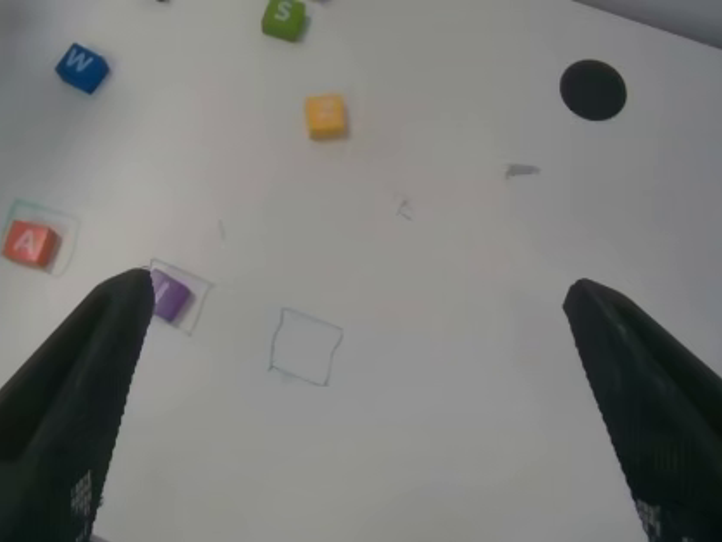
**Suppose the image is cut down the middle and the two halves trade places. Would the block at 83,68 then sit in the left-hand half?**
no

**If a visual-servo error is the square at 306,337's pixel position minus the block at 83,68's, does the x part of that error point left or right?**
right

